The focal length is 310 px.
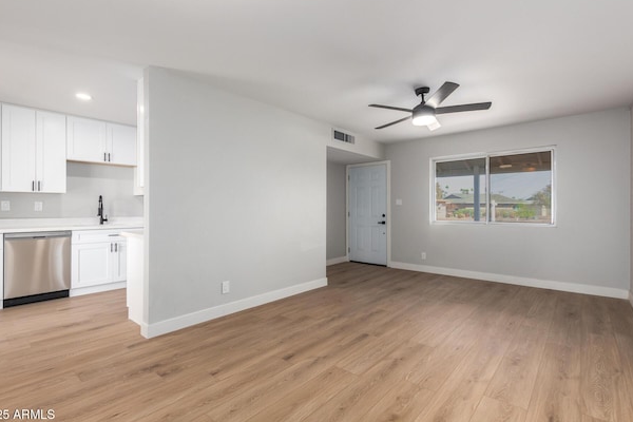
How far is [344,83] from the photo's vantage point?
3400mm

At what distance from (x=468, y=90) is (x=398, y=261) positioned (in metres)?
3.68

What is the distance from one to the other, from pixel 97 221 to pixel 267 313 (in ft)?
11.1

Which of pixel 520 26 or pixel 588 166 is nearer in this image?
pixel 520 26

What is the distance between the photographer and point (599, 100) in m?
3.86

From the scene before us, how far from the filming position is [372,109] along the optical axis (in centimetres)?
425

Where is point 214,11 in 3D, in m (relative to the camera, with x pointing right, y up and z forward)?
(-0.69, 1.36, 2.14)

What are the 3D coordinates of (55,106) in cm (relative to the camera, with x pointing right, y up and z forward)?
(-339, 137, 410)

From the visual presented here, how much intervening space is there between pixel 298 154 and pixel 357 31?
228 centimetres

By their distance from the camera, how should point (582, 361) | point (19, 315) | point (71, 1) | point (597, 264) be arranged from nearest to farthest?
point (71, 1)
point (582, 361)
point (19, 315)
point (597, 264)

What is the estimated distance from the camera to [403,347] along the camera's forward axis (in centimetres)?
278

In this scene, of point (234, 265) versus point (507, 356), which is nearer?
point (507, 356)

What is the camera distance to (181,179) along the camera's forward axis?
3248 mm

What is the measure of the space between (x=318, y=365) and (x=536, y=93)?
149 inches

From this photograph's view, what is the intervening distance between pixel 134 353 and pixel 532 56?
4.28m

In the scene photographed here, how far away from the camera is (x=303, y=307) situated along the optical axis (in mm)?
3872

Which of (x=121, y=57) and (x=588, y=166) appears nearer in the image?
(x=121, y=57)

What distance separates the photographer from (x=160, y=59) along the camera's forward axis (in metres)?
2.86

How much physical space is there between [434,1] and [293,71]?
147 cm

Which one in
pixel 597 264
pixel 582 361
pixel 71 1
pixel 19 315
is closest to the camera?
pixel 71 1

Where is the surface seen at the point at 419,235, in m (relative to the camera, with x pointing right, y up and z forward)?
(1.98, -0.48, 6.04)

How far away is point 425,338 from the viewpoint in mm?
2983

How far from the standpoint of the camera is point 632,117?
398cm
